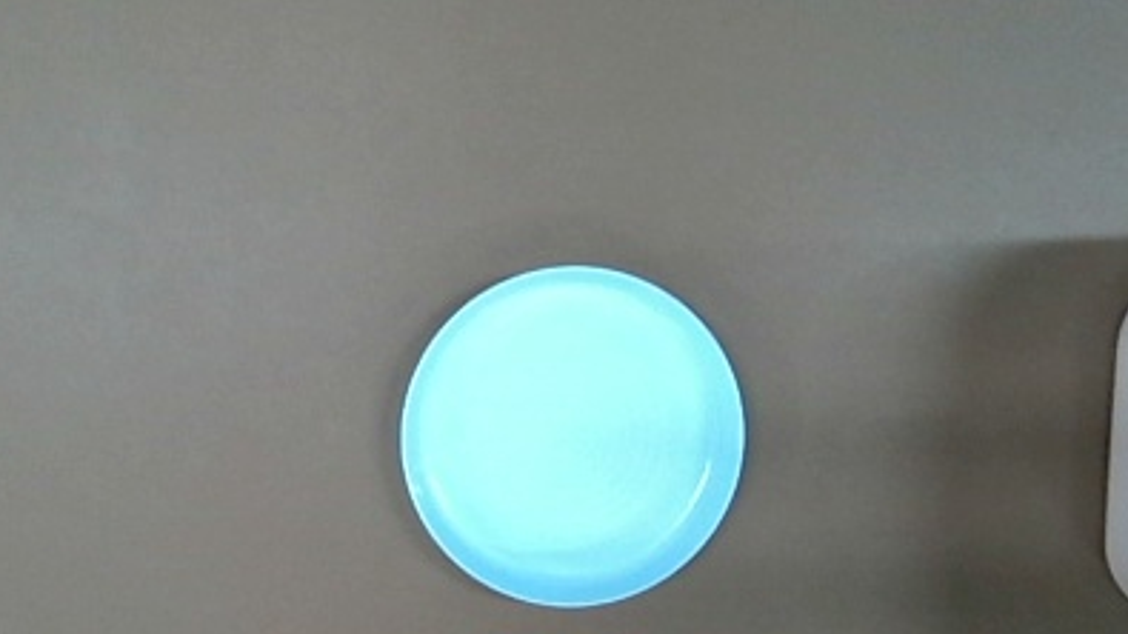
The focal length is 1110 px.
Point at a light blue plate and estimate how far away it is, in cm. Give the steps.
Location: (575, 404)
Edges: (451, 557), (694, 315)
Size in pixels = sqrt((694 - 451)**2 + (557 - 315)**2) = 343 px
Physical size ~ 18.6 cm
Depth = focal length * physical size / size in pixels = 1110 * 18.6 / 343 = 60.2 cm
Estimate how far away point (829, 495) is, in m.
0.62
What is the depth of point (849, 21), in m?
0.59
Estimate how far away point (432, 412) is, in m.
0.61
